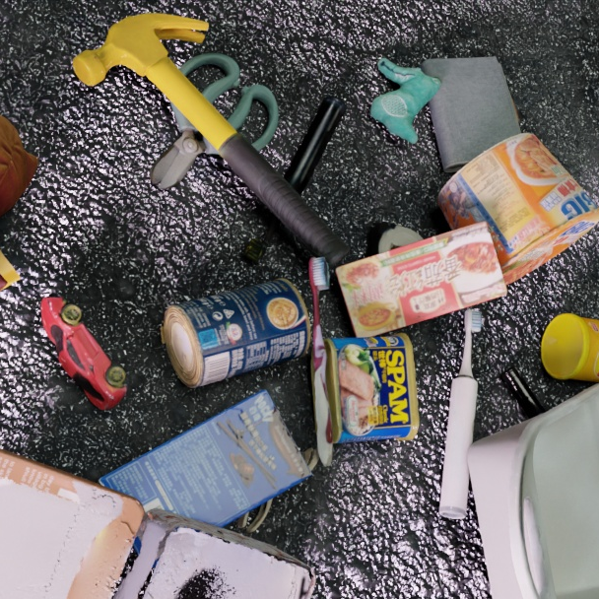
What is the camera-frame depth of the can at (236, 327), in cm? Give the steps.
Edge pixels: (166, 350), (309, 314)
Physical size across the line of sight ≈ 12.9 cm
Size in the image = sqrt((309 - 166)^2 + (350 - 314)^2) = 147 px
Focal length ≈ 900 px
Distance = focal length * physical size / size in the image = 900 * 12.9 / 147 = 79.0 cm
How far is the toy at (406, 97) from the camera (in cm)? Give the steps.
Edge pixels: (418, 67), (390, 133)
Physical size across the line of sight ≈ 7.8 cm
Size in the image = sqrt((418 - 390)^2 + (133 - 67)^2) = 72 px
Distance = focal length * physical size / size in the image = 900 * 7.8 / 72 = 97.5 cm
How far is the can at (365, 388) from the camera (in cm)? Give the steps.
Edge pixels: (371, 336), (371, 440)
Physical size across the line of sight ≈ 9.7 cm
Size in the image = 440 - 336 = 104 px
Distance = focal length * physical size / size in the image = 900 * 9.7 / 104 = 83.9 cm
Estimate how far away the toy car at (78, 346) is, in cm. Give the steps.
Edge pixels: (42, 299), (118, 403)
Physical size across the line of sight ≈ 10.7 cm
Size in the image = sqrt((118 - 42)^2 + (403 - 299)^2) = 129 px
Distance = focal length * physical size / size in the image = 900 * 10.7 / 129 = 74.7 cm
